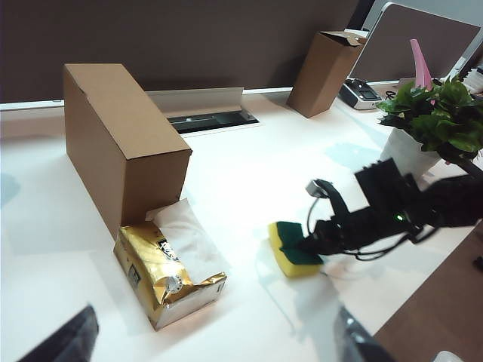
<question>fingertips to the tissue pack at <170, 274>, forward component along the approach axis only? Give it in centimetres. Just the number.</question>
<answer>25.8</answer>
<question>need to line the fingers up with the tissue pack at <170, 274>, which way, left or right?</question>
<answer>left</answer>
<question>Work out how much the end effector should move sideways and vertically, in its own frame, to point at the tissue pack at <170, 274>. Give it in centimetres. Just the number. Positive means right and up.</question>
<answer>(-9.2, -23.4)</answer>
